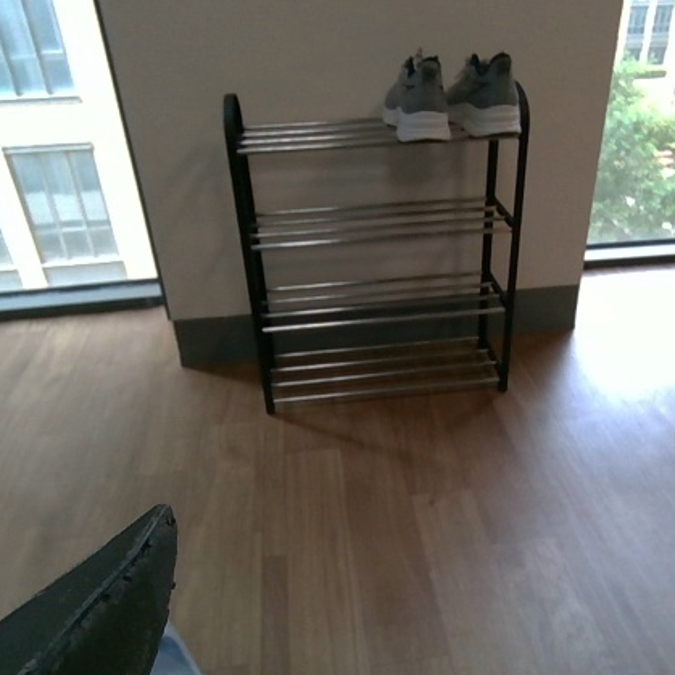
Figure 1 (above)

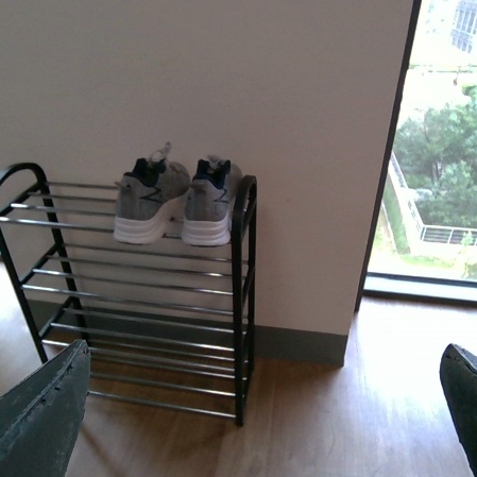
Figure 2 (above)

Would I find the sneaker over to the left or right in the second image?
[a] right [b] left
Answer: [b] left
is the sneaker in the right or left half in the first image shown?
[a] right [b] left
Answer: [a] right
